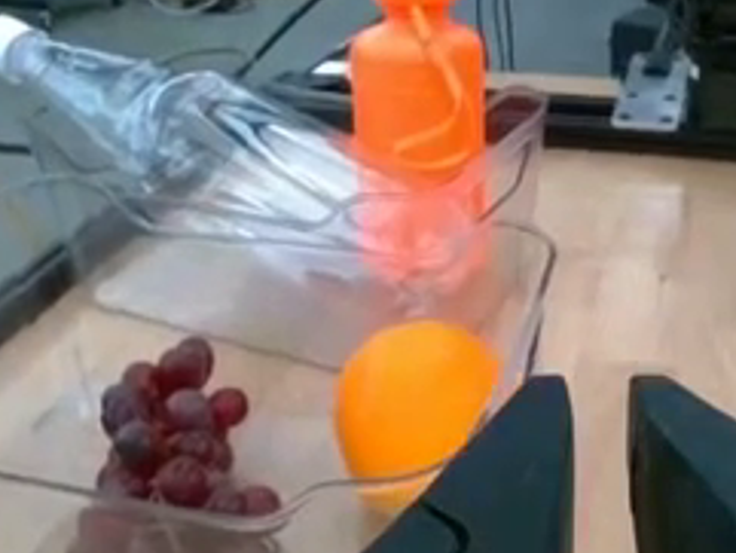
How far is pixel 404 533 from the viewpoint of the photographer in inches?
2.78

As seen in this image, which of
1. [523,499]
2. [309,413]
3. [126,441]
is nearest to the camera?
[523,499]

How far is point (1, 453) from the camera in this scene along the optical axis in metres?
0.468

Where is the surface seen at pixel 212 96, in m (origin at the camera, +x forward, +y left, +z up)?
(0.529, 0.080, 0.095)

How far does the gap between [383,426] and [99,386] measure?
0.196 m

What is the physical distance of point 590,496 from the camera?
1.355 ft

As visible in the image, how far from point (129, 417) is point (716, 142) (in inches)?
19.71

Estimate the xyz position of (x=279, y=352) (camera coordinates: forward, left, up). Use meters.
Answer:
(0.529, 0.044, -0.039)

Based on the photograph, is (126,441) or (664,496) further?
(126,441)

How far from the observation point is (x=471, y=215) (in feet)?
1.636

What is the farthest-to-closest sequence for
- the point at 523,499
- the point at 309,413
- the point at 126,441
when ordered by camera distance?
the point at 309,413, the point at 126,441, the point at 523,499

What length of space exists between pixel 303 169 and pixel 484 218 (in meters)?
0.095

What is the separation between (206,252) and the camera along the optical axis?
524 millimetres

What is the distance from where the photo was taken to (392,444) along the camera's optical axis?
368 millimetres

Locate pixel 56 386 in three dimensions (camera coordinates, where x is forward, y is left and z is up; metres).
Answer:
(0.514, 0.151, -0.054)

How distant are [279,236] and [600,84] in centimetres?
44.9

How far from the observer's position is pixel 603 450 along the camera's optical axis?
43.8 centimetres

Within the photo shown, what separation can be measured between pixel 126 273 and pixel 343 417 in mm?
218

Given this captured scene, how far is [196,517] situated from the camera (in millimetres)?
300

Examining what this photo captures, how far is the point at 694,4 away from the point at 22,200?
0.464 m

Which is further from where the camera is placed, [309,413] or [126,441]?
[309,413]

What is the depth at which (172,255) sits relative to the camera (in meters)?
0.536

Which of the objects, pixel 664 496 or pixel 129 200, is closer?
pixel 664 496
